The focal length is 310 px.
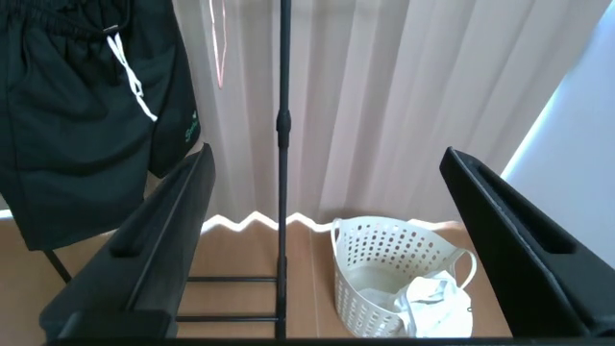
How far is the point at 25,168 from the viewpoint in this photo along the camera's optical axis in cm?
59.2

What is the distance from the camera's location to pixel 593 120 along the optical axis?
0.988 meters

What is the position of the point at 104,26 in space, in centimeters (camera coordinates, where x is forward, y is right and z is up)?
(60.1, -39.7, 29.1)

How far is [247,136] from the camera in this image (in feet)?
4.068

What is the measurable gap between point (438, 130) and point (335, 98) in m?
0.435

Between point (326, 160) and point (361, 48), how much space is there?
0.459 meters

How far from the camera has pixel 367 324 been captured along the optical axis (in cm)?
102.4

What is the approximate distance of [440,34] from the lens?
964 millimetres

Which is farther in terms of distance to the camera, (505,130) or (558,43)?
(505,130)

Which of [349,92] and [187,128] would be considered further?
[349,92]

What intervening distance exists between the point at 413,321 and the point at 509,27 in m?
0.937

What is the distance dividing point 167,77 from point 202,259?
2.970 ft

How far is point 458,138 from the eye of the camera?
1241mm

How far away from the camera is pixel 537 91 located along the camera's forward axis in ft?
3.660

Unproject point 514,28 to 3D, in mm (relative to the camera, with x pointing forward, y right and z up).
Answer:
(963, 652, 459)

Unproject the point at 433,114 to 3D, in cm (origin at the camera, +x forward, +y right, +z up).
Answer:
(115.8, 47.5, 22.3)

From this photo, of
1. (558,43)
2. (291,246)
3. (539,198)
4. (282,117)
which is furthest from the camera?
(291,246)

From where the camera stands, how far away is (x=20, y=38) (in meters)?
0.505

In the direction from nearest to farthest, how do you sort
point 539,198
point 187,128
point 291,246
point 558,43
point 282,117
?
point 282,117 < point 187,128 < point 558,43 < point 539,198 < point 291,246

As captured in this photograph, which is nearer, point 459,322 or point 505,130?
point 459,322

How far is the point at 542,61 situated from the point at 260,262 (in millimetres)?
1310

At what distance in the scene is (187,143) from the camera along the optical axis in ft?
2.811

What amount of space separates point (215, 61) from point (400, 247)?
0.971m
